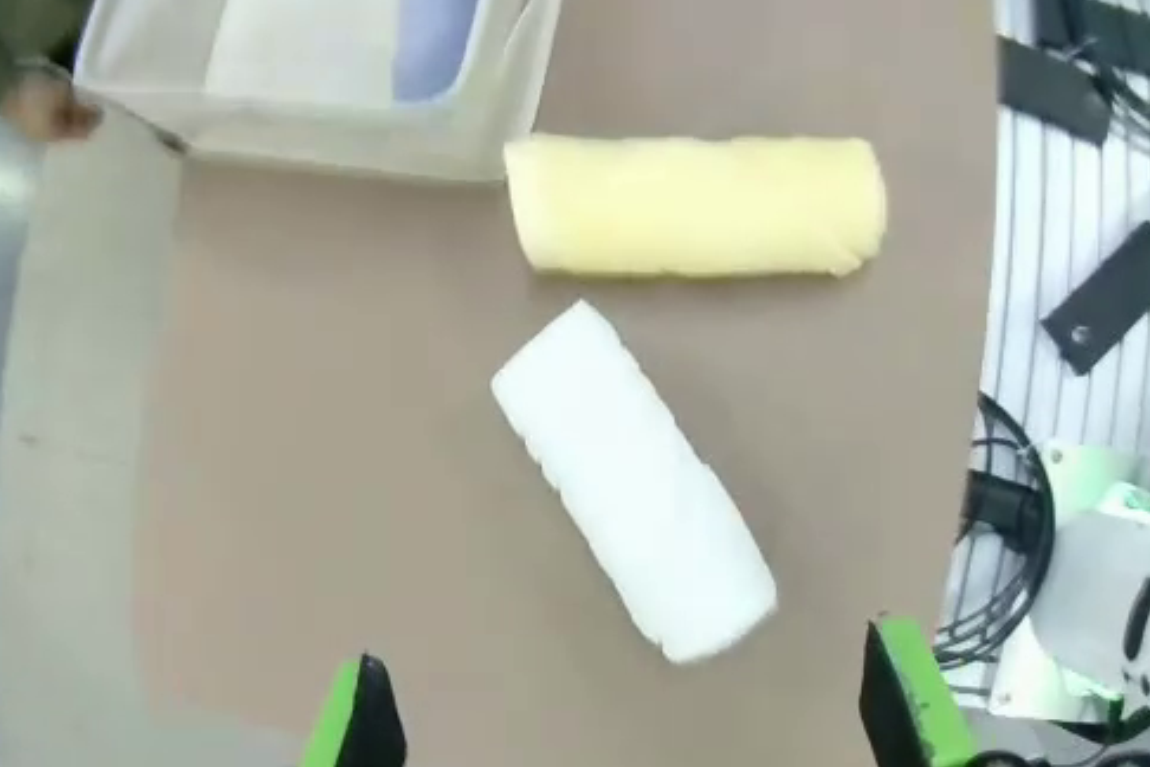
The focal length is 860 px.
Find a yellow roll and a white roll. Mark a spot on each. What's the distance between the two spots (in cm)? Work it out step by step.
Yellow roll: at (618, 207), depth: about 48.3 cm
White roll: at (666, 531), depth: about 48.3 cm
Gap across the image: about 18.8 cm
Depth gap = 48.3 - 48.3 = 0.0 cm
Straight-line distance = sqrt(gap across the image^2 + depth gap^2) = sqrt(18.8^2 + 0.0^2) = 18.8 cm
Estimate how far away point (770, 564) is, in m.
0.541
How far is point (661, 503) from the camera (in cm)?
48.5
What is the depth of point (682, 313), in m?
0.551
